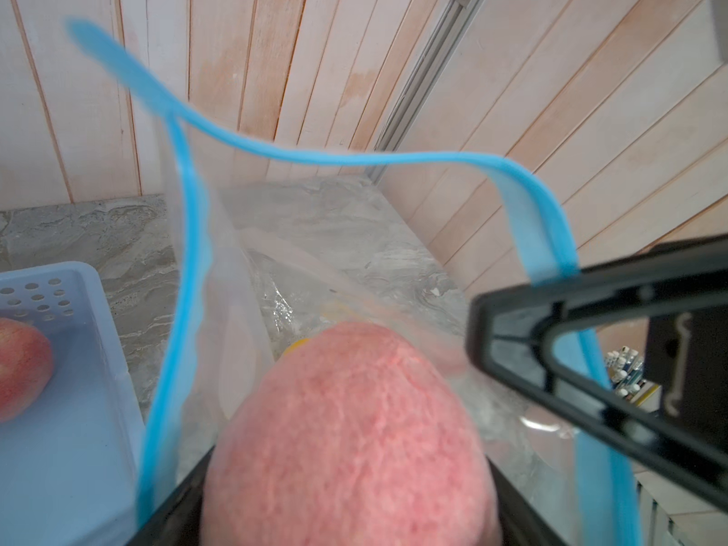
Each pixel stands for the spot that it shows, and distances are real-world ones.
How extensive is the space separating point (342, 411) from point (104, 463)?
309 mm

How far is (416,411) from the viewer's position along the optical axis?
0.215 ft

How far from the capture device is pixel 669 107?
1.370 ft

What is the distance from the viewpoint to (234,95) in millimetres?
398

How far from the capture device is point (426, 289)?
57.4 centimetres

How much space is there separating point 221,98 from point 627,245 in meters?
0.602

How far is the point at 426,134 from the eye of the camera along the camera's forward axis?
2.015 feet

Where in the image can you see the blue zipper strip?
[338,158]

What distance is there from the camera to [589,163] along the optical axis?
0.479 metres

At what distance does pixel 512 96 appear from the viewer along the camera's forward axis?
51.4 centimetres

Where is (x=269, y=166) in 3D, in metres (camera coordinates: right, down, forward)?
(-0.167, -0.172, 0.523)

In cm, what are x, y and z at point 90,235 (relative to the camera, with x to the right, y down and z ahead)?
(-32.7, -4.2, 34.2)

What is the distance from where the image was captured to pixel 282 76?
0.422 metres

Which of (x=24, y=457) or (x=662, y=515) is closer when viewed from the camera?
(x=24, y=457)

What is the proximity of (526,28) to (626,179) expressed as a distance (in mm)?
251

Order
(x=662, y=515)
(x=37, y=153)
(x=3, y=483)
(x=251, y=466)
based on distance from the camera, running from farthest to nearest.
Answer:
(x=662, y=515) > (x=37, y=153) > (x=3, y=483) > (x=251, y=466)

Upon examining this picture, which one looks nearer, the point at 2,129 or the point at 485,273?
the point at 2,129

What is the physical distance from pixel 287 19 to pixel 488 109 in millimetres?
346
